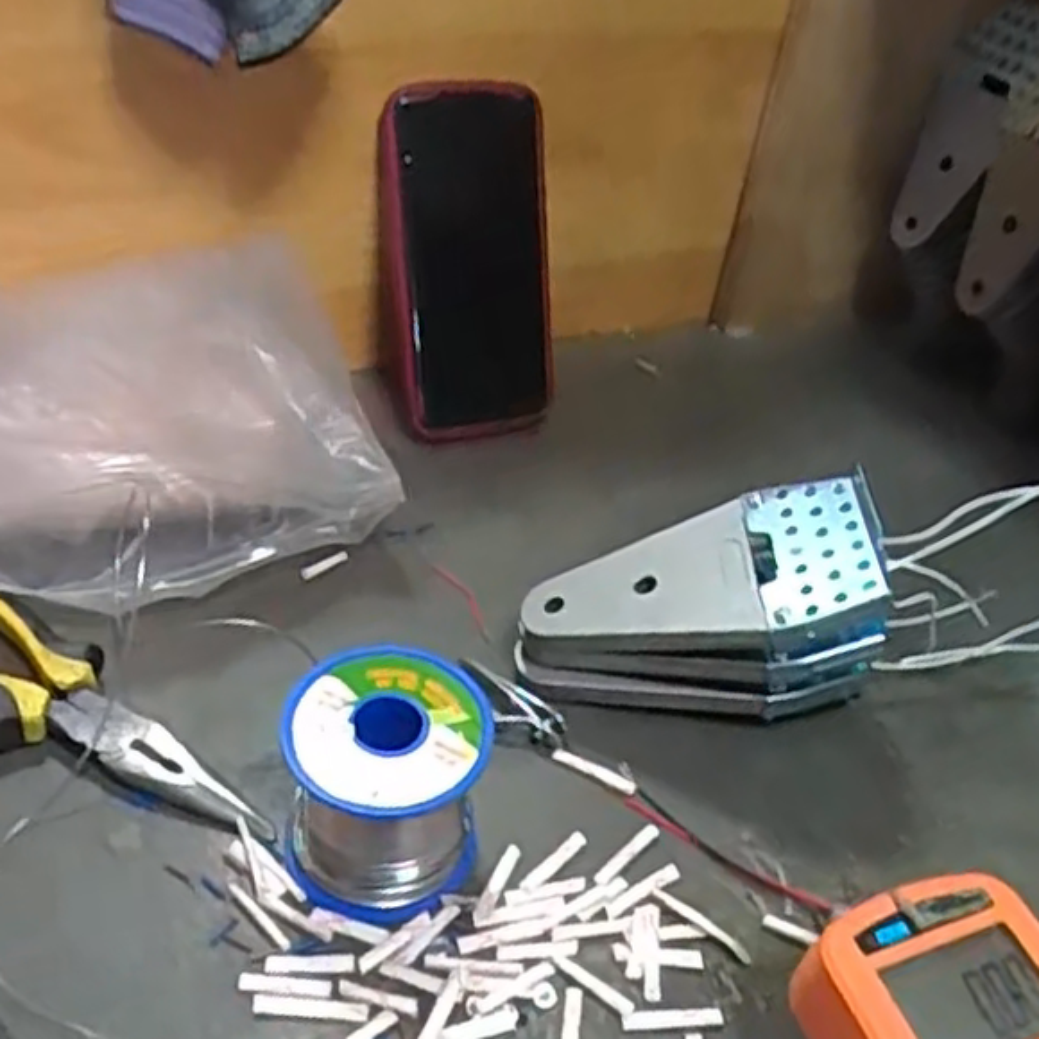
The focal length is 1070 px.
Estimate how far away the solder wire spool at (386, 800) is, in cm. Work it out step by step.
Edge pixels: (388, 644), (388, 922)
Actual size ≈ 9.2 cm
Size in pixels = 922 - 644 = 278 px
Depth = focal length * actual size / size in pixels = 1070 * 9.2 / 278 = 35.4 cm
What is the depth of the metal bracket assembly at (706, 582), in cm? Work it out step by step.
Edge pixels: (516, 672), (889, 573)
Actual size ≈ 15.3 cm
Size in pixels = sqrt((889 - 516)^2 + (672 - 573)^2) = 386 px
Depth = focal length * actual size / size in pixels = 1070 * 15.3 / 386 = 42.4 cm
